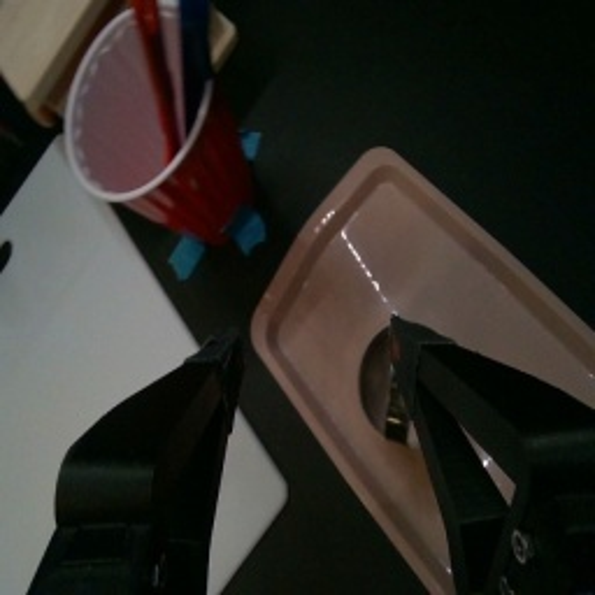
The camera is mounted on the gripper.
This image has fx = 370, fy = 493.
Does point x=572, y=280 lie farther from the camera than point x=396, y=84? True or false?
False.
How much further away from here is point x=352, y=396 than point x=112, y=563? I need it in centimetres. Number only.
19.1
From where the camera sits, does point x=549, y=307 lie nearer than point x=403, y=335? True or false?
False.
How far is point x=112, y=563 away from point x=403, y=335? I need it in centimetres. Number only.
10.0
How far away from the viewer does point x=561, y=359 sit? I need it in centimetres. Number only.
22.4
